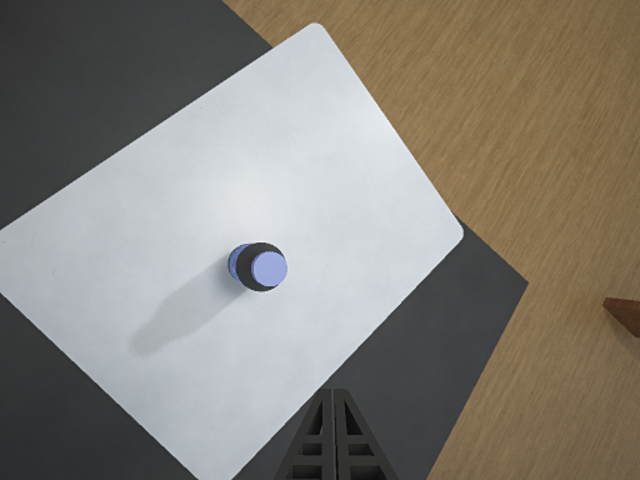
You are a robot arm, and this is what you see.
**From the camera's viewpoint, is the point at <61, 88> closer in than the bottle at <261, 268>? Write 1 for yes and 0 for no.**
0

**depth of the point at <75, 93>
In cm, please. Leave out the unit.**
38.7

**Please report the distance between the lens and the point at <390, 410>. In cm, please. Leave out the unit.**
50.2

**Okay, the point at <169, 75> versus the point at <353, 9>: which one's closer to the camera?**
point at <169, 75>

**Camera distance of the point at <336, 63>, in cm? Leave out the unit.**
48.7

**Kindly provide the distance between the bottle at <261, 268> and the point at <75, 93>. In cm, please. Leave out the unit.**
28.1

